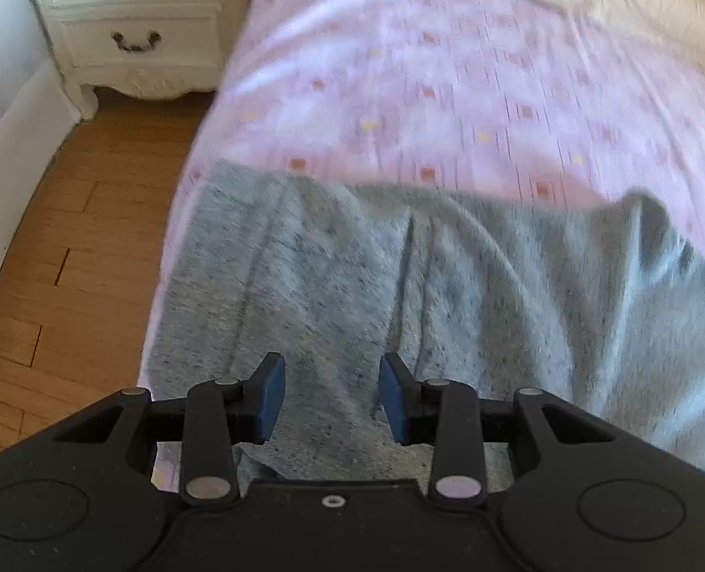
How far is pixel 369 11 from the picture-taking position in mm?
341

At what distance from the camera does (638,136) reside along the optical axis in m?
0.329

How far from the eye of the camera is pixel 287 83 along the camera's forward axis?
290 millimetres

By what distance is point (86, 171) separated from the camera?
0.823 meters

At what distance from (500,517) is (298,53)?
0.341 meters

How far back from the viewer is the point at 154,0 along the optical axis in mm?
610

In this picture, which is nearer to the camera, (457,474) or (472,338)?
(457,474)

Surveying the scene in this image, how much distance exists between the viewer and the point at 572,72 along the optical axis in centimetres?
35.4

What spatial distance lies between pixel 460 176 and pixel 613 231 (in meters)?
0.110

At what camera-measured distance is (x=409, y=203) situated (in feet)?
0.727

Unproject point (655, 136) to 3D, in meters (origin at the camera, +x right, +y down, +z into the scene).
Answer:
(0.316, -0.149, 0.339)

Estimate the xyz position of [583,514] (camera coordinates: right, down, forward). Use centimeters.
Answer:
(3.6, 3.5, 5.2)

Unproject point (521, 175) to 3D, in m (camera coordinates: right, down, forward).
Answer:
(0.120, -0.077, 0.278)

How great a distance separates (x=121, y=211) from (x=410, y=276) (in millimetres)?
791

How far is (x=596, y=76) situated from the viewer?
1.189ft

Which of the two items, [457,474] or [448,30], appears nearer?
[457,474]

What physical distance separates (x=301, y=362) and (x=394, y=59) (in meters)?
0.257

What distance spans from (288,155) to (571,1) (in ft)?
1.611

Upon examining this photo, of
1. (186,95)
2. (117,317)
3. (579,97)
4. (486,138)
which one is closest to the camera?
(486,138)

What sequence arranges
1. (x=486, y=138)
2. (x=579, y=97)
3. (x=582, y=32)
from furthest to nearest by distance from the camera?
(x=582, y=32) → (x=579, y=97) → (x=486, y=138)

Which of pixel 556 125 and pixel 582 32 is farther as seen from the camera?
pixel 582 32

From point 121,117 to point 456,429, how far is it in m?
1.106

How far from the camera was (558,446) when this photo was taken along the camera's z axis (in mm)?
70
